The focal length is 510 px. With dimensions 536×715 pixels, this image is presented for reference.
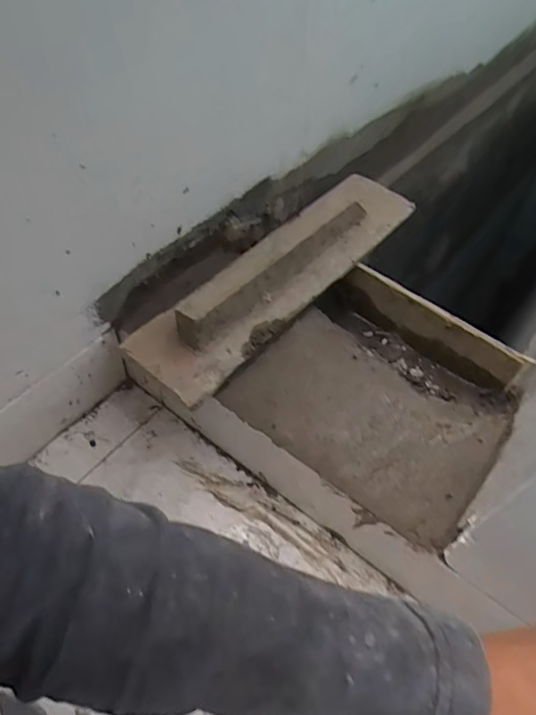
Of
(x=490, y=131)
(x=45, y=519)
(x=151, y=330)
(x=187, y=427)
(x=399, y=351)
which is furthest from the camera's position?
(x=490, y=131)

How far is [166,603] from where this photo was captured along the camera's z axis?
21.1 centimetres

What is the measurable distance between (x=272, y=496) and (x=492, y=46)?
1079 mm

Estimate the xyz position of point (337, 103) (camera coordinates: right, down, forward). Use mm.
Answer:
(93, -341, 685)

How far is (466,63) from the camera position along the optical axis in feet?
3.322

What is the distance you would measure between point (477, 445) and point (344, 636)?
1.151 feet

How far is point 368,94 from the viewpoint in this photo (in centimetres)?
74.2

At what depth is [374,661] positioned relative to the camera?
20.2 centimetres

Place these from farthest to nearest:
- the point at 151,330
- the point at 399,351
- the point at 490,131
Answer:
the point at 490,131
the point at 399,351
the point at 151,330

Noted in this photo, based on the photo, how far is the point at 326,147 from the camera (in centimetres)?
72.8

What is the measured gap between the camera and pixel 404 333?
2.331ft

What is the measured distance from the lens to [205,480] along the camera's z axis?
56.9cm

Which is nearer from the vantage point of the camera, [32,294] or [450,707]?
[450,707]

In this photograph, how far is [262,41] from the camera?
45.2 centimetres

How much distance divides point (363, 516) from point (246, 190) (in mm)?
399

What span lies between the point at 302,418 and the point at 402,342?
23.8cm

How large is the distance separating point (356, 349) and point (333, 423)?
10.9cm

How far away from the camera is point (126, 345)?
0.524 meters

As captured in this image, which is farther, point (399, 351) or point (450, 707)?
point (399, 351)

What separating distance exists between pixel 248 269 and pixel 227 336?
0.076m

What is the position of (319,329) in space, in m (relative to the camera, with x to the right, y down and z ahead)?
(0.059, -0.032, 0.585)

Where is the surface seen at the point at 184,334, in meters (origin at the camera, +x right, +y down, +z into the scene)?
(-0.084, -0.023, 0.513)

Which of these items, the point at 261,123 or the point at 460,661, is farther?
the point at 261,123
